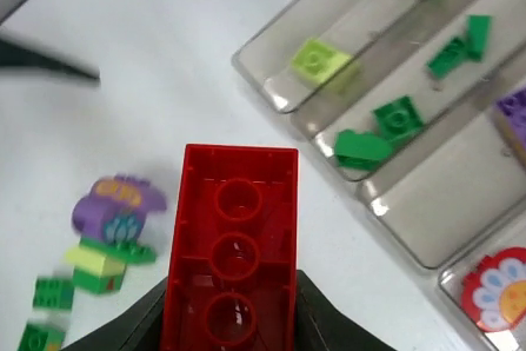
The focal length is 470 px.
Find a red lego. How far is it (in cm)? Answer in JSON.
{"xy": [227, 337], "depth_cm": 11.7}
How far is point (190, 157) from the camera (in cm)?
13.4
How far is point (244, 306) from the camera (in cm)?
11.4
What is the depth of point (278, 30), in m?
0.405
